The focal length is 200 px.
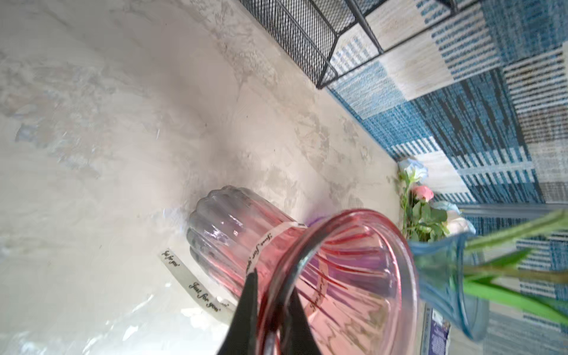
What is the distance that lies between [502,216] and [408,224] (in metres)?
0.36

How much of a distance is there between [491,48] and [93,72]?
0.58m

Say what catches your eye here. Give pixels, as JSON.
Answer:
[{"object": "red ribbon-tied glass vase", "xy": [234, 234]}]

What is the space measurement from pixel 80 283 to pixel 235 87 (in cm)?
29.6

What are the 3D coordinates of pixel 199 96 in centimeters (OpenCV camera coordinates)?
(-10.6, -10.2, 28.9)

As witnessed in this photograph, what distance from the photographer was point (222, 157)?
297mm

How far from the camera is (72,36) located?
0.714ft

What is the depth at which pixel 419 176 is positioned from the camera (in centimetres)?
58.7

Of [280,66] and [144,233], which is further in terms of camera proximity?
[280,66]

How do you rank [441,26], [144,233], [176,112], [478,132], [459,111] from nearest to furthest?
[144,233] < [176,112] < [441,26] < [459,111] < [478,132]

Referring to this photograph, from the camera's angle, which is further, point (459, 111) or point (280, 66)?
point (459, 111)

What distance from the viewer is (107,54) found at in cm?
23.4

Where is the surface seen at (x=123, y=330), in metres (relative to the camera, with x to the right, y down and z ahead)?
(-0.160, 0.161, 0.214)

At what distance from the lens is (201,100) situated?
11.40 inches

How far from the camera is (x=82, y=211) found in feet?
0.68

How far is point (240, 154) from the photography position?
1.032ft

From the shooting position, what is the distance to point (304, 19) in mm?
316

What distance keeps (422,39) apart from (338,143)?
0.22 meters
